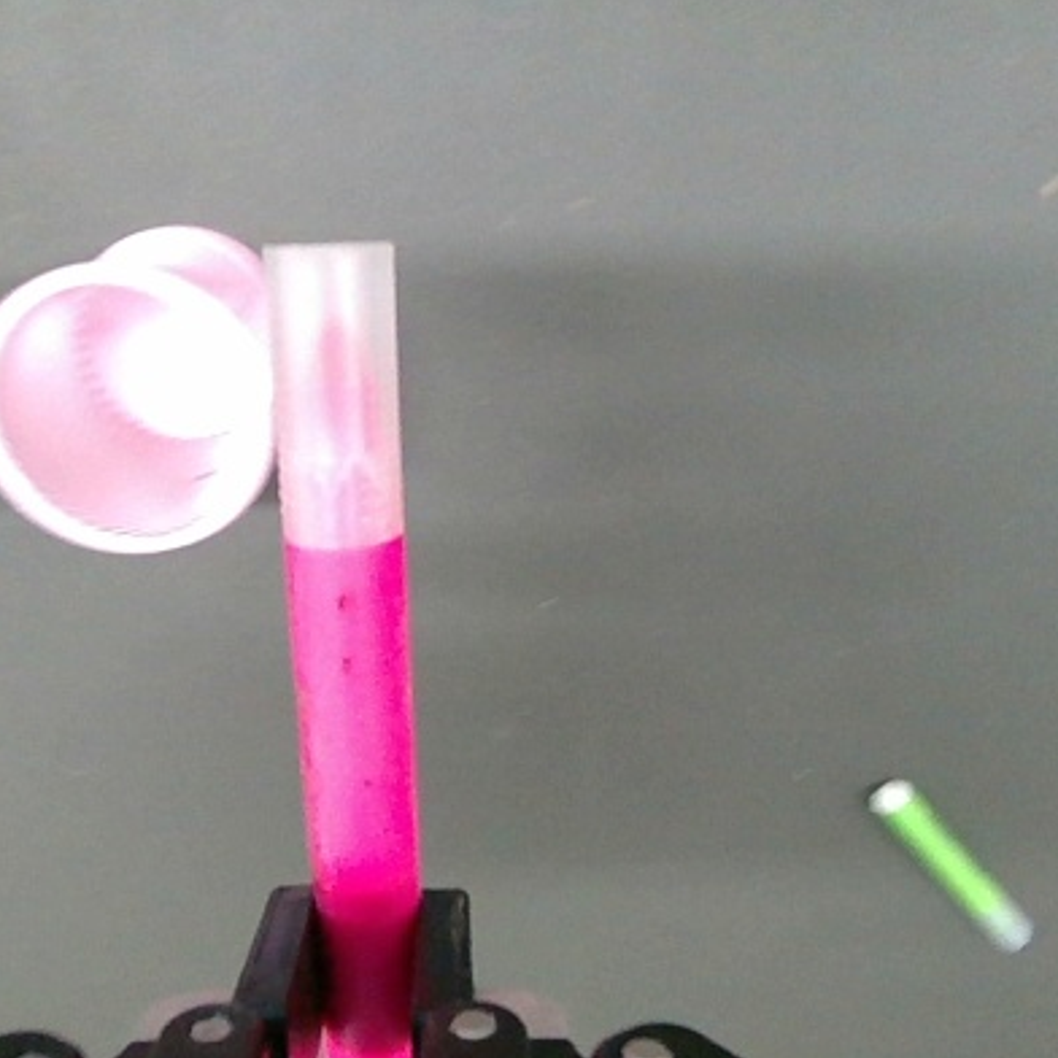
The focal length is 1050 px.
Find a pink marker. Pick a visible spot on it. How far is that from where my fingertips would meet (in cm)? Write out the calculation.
Where the fingertips would meet: pixel (371, 995), depth ≈ 16.4 cm
Pink marker: pixel (330, 292), depth ≈ 12.4 cm
Ahead = object depth - fingertip depth = 12.4 - 16.4 = -4.0 cm
Right of the fingertips ≈ -0.2 cm
Down from the fingertips ≈ -9.9 cm
Straight-line distance = sqrt(ahead^2 + right^2 + down^2) = sqrt((-4.0)^2 + (-0.2)^2 + (-9.9)^2) = 10.7 cm
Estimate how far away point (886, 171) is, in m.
0.38
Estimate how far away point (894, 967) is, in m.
0.56
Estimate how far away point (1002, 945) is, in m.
0.56
